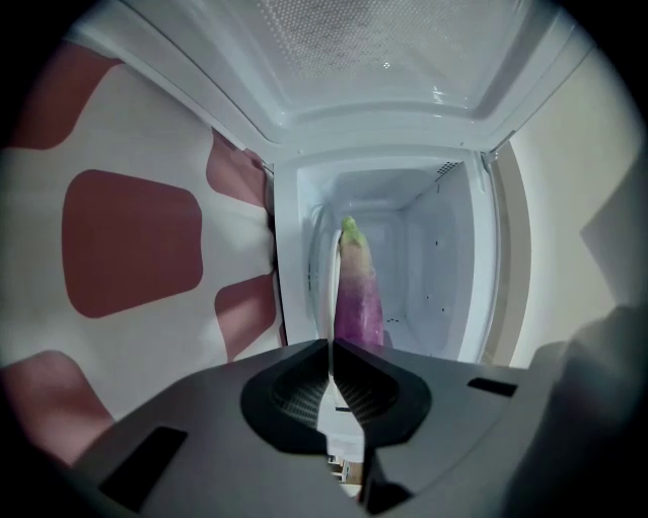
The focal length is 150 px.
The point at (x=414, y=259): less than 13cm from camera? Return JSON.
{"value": false}
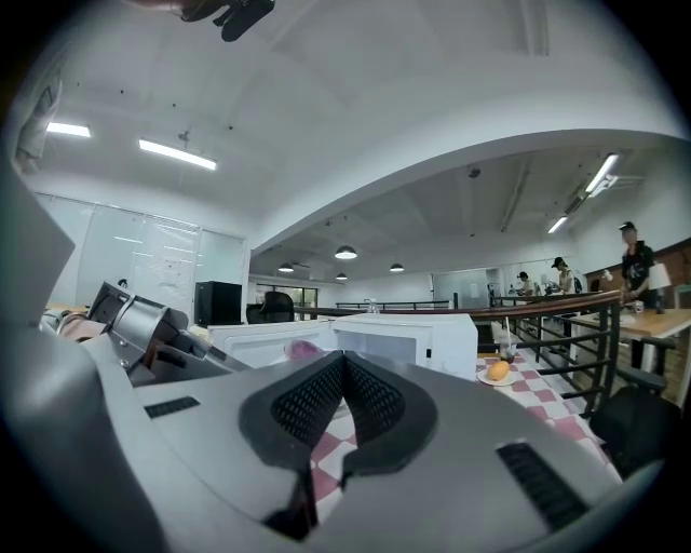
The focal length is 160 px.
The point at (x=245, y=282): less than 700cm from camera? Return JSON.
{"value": true}
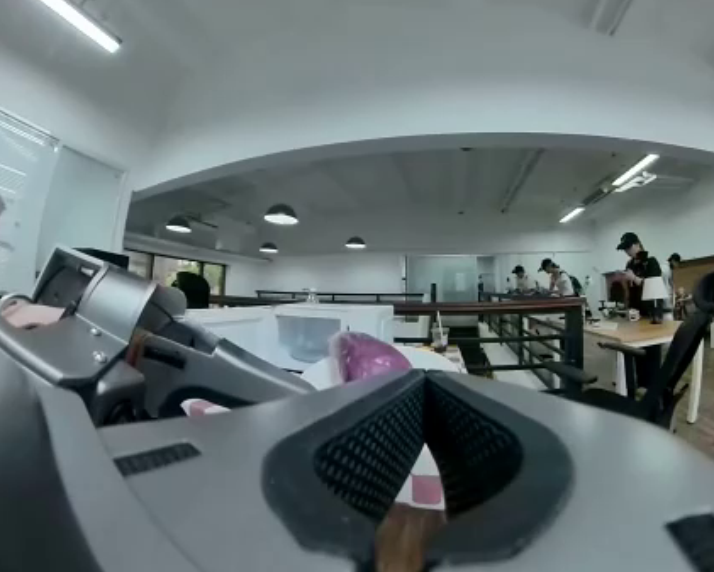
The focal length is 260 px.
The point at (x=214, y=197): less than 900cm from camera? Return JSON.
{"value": true}
